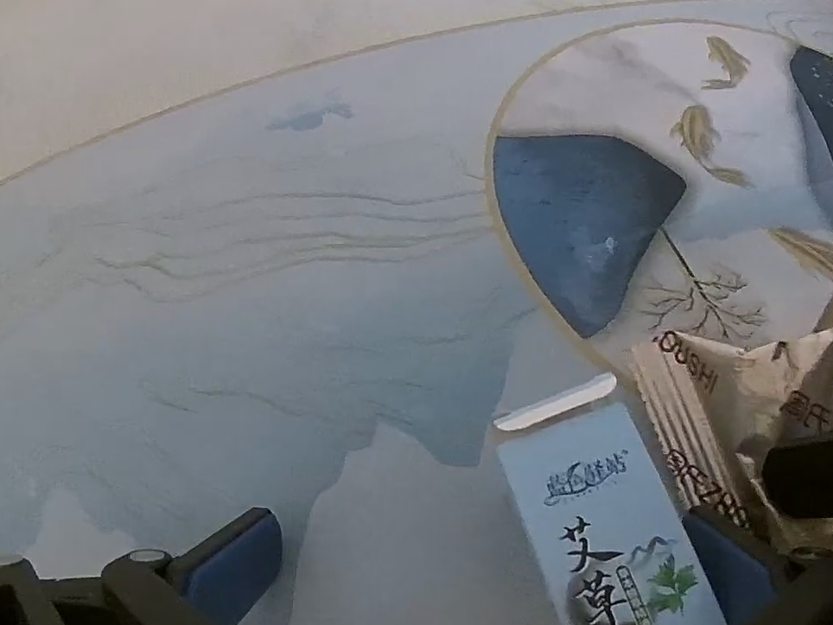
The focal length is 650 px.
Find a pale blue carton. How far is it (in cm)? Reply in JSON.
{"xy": [601, 547], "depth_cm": 12.6}
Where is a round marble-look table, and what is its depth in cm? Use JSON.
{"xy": [333, 3], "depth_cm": 29.9}
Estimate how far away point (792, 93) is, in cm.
26.3
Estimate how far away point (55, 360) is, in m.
0.185
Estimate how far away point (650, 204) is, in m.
0.219
